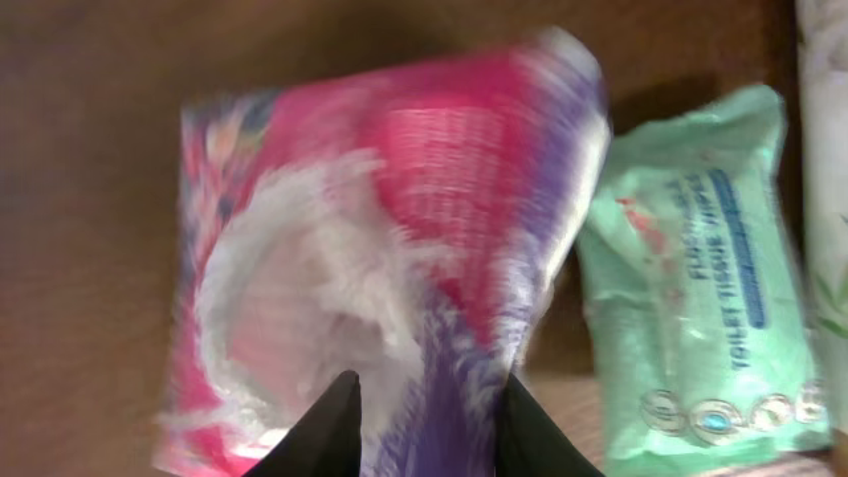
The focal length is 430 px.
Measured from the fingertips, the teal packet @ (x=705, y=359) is 0.09 m away.
